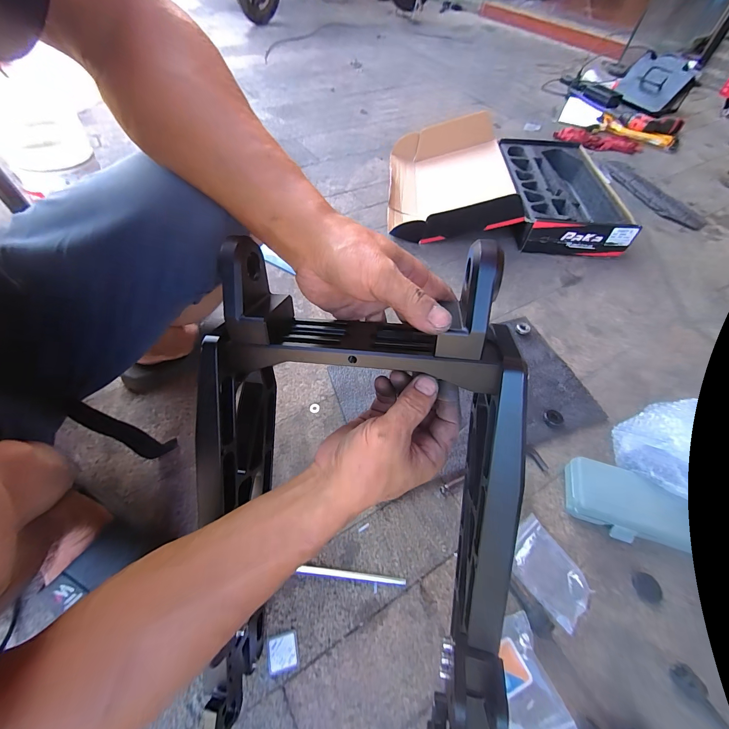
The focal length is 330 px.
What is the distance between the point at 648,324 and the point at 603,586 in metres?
0.560

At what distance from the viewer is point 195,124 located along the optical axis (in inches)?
8.46

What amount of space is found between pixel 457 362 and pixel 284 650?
40.6 centimetres

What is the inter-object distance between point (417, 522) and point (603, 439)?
1.150ft

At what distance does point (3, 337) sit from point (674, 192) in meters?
1.531

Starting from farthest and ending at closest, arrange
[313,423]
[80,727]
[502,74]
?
[502,74]
[313,423]
[80,727]

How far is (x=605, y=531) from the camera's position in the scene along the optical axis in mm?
477

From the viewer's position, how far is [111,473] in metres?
0.493

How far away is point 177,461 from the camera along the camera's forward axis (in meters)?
0.512

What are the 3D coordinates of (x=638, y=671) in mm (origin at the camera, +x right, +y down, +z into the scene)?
(325, 363, 394)

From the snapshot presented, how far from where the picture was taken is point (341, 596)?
0.424m

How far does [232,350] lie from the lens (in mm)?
266

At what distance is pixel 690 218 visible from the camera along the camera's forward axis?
945 millimetres

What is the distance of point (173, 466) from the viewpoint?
0.508m

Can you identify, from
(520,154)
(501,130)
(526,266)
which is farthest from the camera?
(501,130)

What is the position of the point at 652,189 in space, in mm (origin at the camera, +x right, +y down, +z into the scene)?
(877, -531, 1013)

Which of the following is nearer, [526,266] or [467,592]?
[467,592]

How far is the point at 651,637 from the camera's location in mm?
412

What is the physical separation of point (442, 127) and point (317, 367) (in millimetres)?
873

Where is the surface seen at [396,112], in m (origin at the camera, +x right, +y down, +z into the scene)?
(0.125, -0.985, 1.299)

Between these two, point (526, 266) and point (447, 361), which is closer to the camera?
point (447, 361)

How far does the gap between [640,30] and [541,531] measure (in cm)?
261.8

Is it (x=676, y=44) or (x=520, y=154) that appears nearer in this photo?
(x=520, y=154)
